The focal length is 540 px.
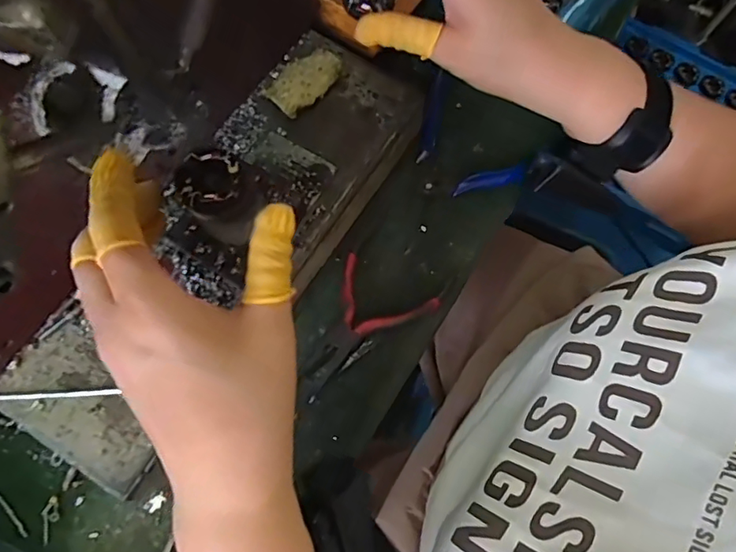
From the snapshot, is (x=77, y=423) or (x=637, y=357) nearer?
(x=637, y=357)

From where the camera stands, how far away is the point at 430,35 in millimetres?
305

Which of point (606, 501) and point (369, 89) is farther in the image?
point (369, 89)

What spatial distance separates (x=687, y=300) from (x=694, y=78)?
62.0 cm

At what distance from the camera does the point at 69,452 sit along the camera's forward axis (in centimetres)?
29.8

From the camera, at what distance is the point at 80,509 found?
335 millimetres

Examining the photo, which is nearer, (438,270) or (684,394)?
(684,394)

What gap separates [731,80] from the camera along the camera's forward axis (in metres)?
0.709

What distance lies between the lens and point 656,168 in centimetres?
33.2

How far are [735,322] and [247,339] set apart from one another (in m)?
0.209

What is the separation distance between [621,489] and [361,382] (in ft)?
0.557

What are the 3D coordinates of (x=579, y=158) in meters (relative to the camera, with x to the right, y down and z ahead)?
(0.137, -0.077, 0.343)

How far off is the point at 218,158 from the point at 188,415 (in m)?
0.118

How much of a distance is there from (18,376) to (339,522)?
0.194 m

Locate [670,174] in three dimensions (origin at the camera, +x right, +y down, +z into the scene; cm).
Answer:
(19.1, -6.4, 33.2)

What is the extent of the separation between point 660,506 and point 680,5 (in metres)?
0.891

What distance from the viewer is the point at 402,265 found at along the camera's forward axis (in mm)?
373

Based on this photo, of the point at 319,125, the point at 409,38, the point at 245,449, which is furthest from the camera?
the point at 319,125

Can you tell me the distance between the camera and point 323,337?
1.158 feet

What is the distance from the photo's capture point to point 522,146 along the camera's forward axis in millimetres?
391

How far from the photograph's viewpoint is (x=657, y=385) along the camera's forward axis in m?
0.239

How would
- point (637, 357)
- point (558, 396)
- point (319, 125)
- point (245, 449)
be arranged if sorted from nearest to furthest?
point (245, 449) < point (637, 357) < point (558, 396) < point (319, 125)

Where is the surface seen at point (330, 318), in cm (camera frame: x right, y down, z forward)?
(-2.4, 2.9, 36.3)
